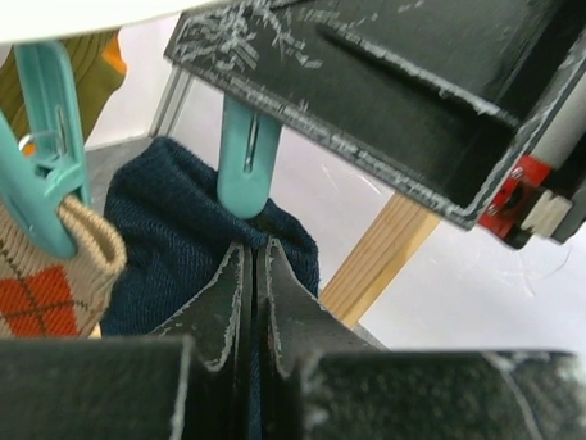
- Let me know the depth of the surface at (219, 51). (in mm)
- 116 millimeters
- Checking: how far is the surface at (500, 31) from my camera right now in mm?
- 109 millimeters
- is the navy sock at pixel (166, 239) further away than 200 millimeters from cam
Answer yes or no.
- No
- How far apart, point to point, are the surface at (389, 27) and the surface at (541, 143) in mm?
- 42 millimeters
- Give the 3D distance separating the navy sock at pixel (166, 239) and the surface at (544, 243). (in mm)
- 600 millimeters
